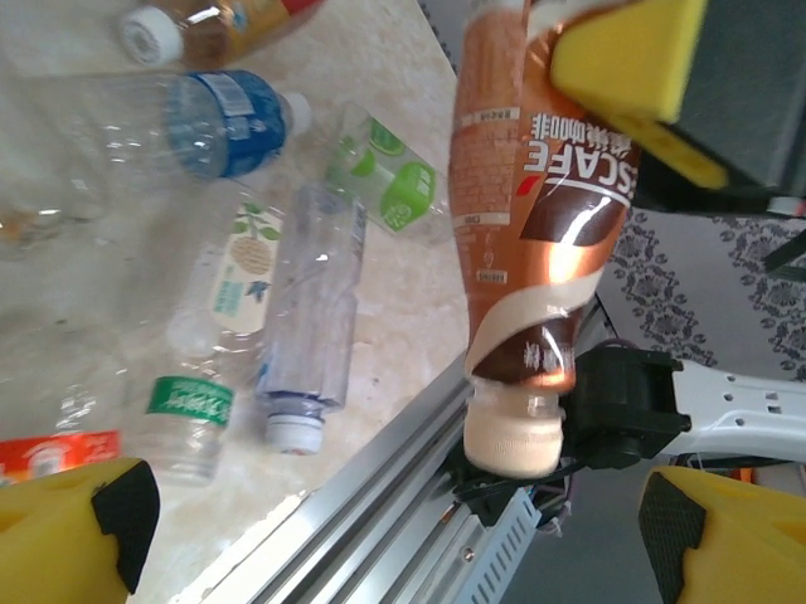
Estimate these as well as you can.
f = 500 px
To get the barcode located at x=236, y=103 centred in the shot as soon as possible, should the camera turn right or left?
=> Left
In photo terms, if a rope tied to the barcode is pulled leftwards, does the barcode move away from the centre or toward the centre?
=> Away from the centre
